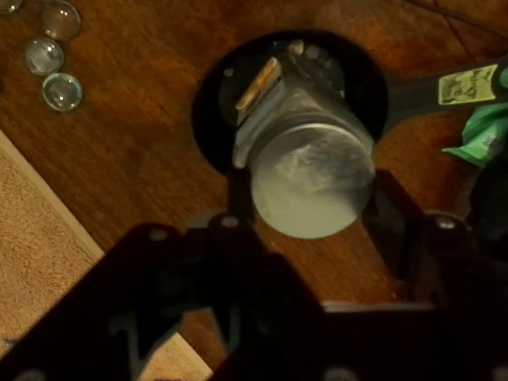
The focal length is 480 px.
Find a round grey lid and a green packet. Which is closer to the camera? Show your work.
Round grey lid: pixel (312, 168), depth ≈ 16.0 cm
Green packet: pixel (491, 120), depth ≈ 25.5 cm
Compare the depths: 16.0 < 25.5
Answer: round grey lid
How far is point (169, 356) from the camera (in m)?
0.33
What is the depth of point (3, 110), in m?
0.26
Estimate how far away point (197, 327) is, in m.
0.32
